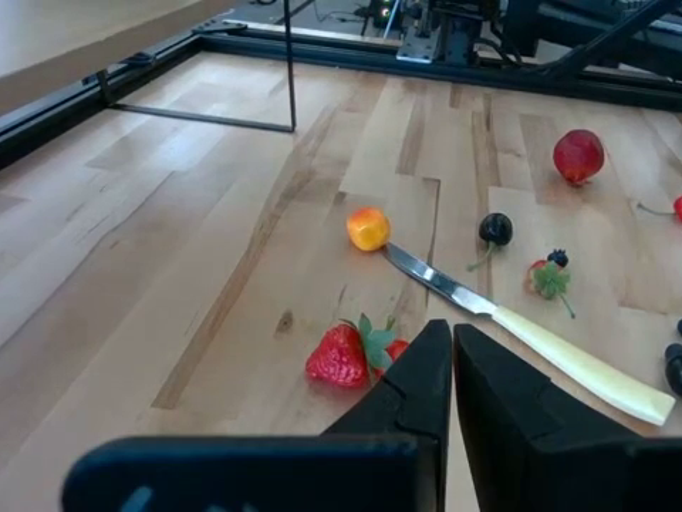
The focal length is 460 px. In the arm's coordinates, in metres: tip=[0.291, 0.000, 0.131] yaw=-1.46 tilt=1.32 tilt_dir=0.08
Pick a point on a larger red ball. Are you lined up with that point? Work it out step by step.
Larger red ball: at (578, 155)
Where the gripper would land if lowered straight down: below the picture
Gap right in the picture ~ 0.156 m
Gap up in the picture ~ 0.328 m
Picture right, in the arm's axes = (cos(yaw), sin(yaw)) = (cos(-1.46), sin(-1.46)) = (0.111, -0.994)
Picture up, in the arm's axes = (-sin(yaw), cos(yaw)) = (0.994, 0.111)
Move = gap right * picture right + gap up * picture up = 0.156 * (0.111, -0.994) + 0.328 * (0.994, 0.111) = (0.343, -0.119) m
Goal = tip + move = (0.291, 0.000) + (0.343, -0.119) = (0.634, -0.119) m
Distance to move = sqrt(0.343**2 + (-0.119)**2) = 0.363 m
Lined up (within 0.02 m)? 0.363 >= 0.02, so no
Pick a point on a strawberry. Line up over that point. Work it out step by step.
Strawberry: at (336, 364)
Where the gripper would land if lowered straight down: below the picture
Gap right in the picture ~ -0.037 m
Gap up in the picture ~ 0.084 m
Picture right, in the arm's axes = (cos(yaw), sin(yaw)) = (cos(-1.46), sin(-1.46)) = (0.111, -0.994)
Picture up, in the arm's axes = (-sin(yaw), cos(yaw)) = (0.994, 0.111)
Move = gap right * picture right + gap up * picture up = -0.037 * (0.111, -0.994) + 0.084 * (0.994, 0.111) = (0.079, 0.046) m
Goal = tip + move = (0.291, 0.000) + (0.079, 0.046) = (0.370, 0.046) m
Distance to move = sqrt(0.079**2 + 0.046**2) = 0.091 m
Lined up before moving (within 0.02 m)? 0.091 >= 0.02, so no
